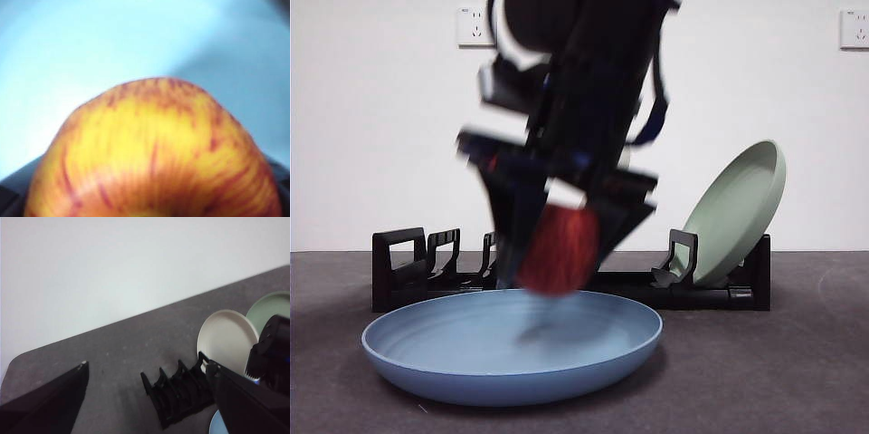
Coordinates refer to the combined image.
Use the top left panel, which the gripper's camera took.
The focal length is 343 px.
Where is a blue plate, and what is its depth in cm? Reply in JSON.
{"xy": [79, 57], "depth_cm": 18.5}
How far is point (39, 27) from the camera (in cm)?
18.5
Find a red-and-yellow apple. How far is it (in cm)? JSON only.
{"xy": [155, 133], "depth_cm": 8.2}
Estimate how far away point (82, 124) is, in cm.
8.8
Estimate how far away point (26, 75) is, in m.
0.187
